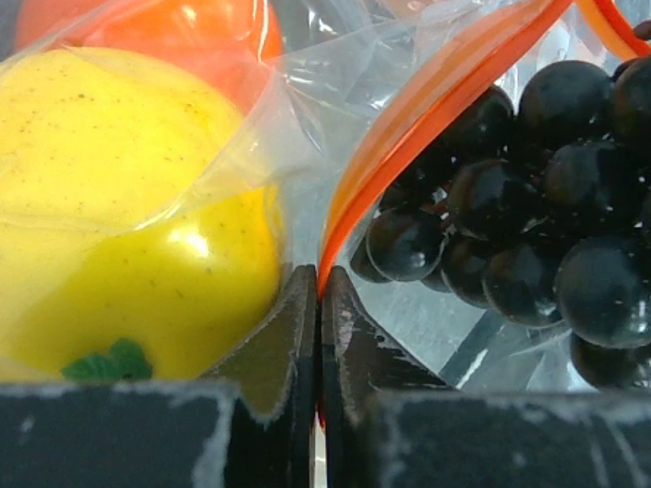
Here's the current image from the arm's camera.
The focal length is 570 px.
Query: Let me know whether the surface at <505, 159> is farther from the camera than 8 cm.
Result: yes
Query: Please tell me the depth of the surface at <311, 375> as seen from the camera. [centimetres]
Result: 9.0 cm
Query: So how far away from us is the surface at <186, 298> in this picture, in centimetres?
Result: 11.5 cm
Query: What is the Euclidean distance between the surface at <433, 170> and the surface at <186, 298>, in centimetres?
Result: 8.1 cm
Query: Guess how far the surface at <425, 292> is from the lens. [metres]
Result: 0.336 m
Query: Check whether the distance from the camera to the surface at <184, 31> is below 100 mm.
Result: no
